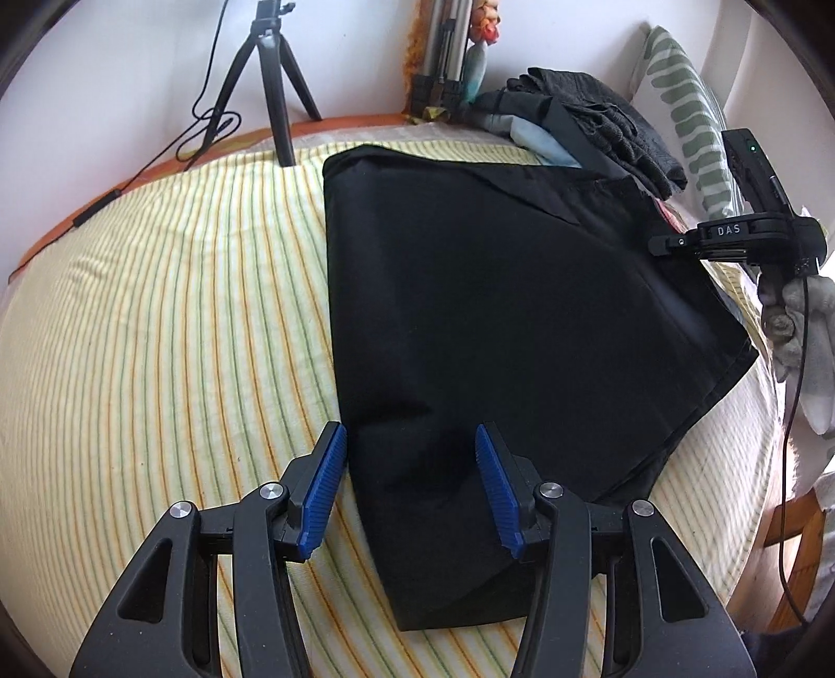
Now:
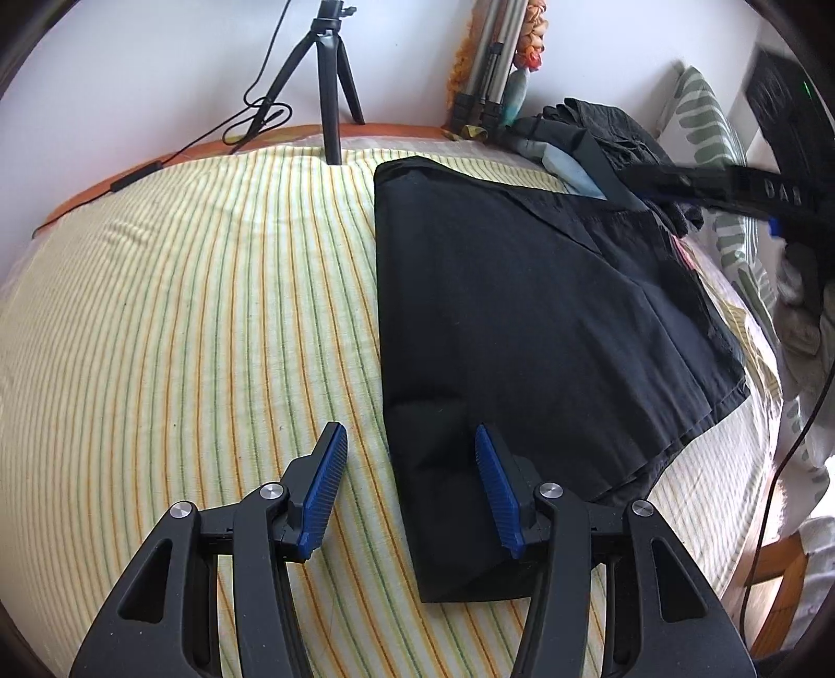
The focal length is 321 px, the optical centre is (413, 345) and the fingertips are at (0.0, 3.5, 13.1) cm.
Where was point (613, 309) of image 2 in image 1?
[599, 283]
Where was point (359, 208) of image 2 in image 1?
[312, 209]
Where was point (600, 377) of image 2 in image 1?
[593, 363]
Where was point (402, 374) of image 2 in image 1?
[361, 387]
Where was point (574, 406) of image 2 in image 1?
[567, 399]
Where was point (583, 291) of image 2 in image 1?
[564, 267]
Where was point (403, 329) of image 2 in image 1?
[359, 335]
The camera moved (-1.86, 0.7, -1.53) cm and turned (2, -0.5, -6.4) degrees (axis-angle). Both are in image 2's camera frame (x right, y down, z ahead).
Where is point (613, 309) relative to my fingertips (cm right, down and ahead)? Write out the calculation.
Match in image 1: (599, 283)
Lens distortion: too large to triangulate
Estimated depth ≈ 19.2 cm
Right of the camera ≈ 13.9 cm
Down from the camera ≈ -2.6 cm
From the fingertips = (right, down, depth) - fingertips = (13.9, -2.6, 19.2) - (0.0, 3.5, 13.1) = (13.9, -6.1, 6.1) cm
Between the fingers? no
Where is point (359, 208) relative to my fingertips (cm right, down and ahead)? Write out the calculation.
Match in image 1: (312, 209)
Lens distortion: too large to triangulate
Estimated depth ≈ 22.7 cm
Right of the camera ≈ -4.2 cm
Down from the camera ≈ -10.5 cm
From the fingertips = (right, down, depth) - fingertips = (-4.2, -10.5, 22.7) - (0.0, 3.5, 13.1) = (-4.2, -14.0, 9.6) cm
Between the fingers? no
